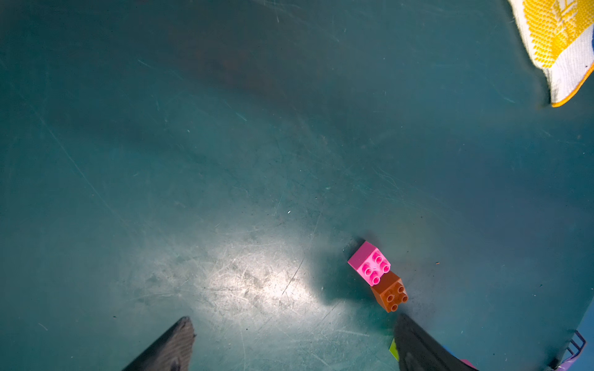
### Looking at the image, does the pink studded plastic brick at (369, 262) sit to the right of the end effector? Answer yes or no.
Yes.

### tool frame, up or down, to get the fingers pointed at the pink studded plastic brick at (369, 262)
down

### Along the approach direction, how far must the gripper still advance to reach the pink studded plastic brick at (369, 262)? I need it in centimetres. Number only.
10.3

